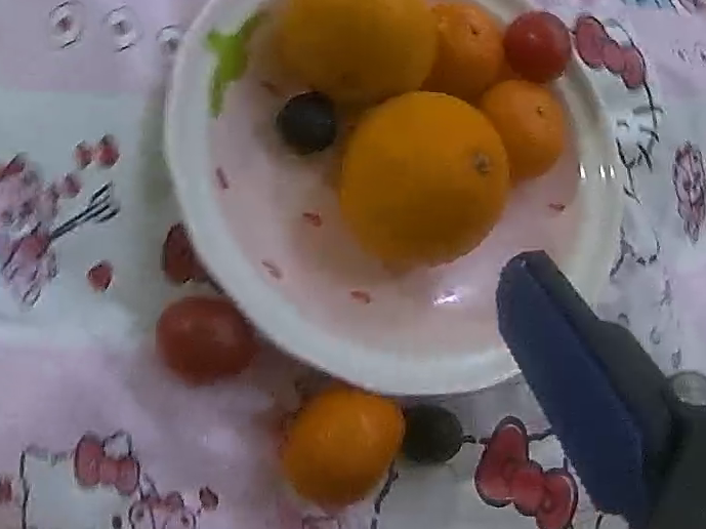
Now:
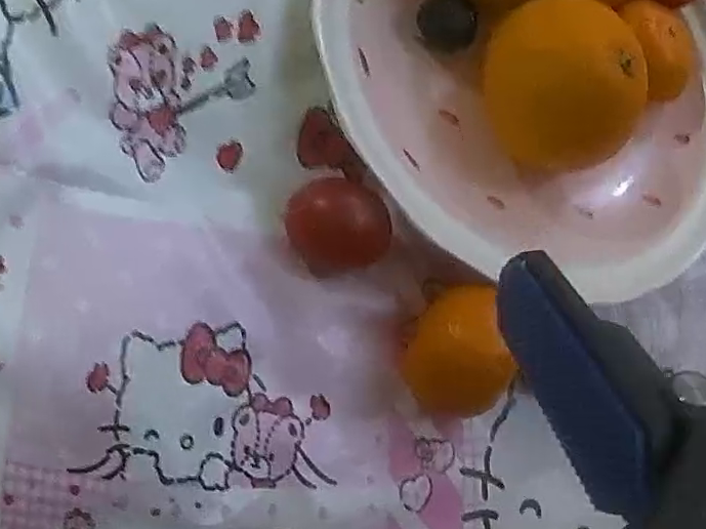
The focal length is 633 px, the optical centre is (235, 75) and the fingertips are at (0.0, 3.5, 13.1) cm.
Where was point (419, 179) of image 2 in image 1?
[280, 289]
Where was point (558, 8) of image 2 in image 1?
[414, 112]
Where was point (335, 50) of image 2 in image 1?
[190, 174]
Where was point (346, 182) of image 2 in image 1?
[211, 298]
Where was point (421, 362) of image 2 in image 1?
[303, 451]
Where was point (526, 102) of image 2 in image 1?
[381, 207]
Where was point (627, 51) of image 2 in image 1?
[483, 151]
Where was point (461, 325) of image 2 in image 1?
[328, 425]
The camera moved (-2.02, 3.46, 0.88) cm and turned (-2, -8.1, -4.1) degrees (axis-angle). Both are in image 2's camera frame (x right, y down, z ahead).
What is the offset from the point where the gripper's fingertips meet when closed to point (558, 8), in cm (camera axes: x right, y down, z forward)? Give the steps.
Same point in image 1: (414, 112)
Lens distortion: too large to triangulate
Depth ≈ 19.6 cm
Right of the camera ≈ 11.1 cm
Down from the camera ≈ -2.3 cm
Offset = (right, down, depth) − fingertips = (11.1, -2.3, 19.6) − (0.0, 3.5, 13.1) = (11.1, -5.8, 6.5) cm
Between the fingers? no
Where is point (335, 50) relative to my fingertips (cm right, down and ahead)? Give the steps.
Same point in image 1: (190, 174)
Lens distortion: small
Corrected for the turn = (190, 174) rotated by (2, 8.1, 4.1) degrees = (273, 151)
Shift in y = 151 − 50 = 101 px
Pixels from centre = 151 − 75 = 76 px
Depth = (focal length × move down − pixels from centre × move ahead) ÷ shift = (633 × 3.46 − 76 × 0.88) ÷ 101 = (2190.18 − 66.88) ÷ 101 = 2123.3 ÷ 101 = 21.0 cm
Right of the camera = (x − centre x) × depth ÷ focal length = (335 − 235) × 21.0 ÷ 633 = 3.3 cm
Down from the camera = (y − centre y) × depth ÷ focal length = (50 − 75) × 21.0 ÷ 633 = -0.8 cm
Offset = (right, down, depth) − fingertips = (3.3, -0.8, 21.0) − (0.0, 3.5, 13.1) = (3.3, -4.3, 7.9) cm
Between the fingers? no
